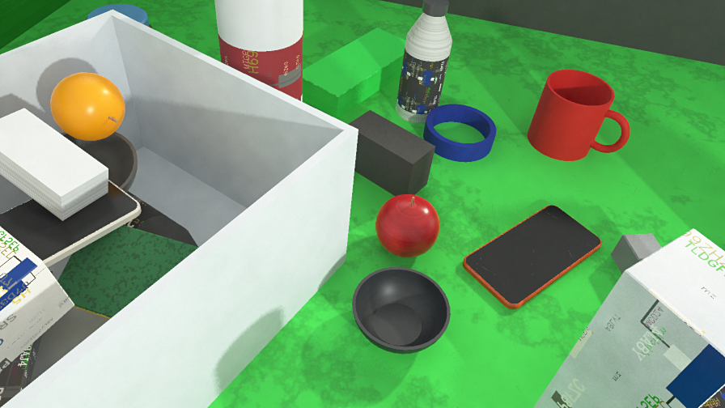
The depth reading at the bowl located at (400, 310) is 53.4 centimeters.
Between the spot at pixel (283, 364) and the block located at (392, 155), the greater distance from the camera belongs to the block located at (392, 155).
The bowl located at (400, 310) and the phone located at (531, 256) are 16.0 centimeters apart.
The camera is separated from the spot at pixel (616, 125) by 79.0 centimeters.
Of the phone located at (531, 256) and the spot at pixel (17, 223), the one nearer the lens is the spot at pixel (17, 223).
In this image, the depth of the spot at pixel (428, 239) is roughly 55.3 centimeters.
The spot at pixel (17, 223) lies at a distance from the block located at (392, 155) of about 35.9 centimeters.
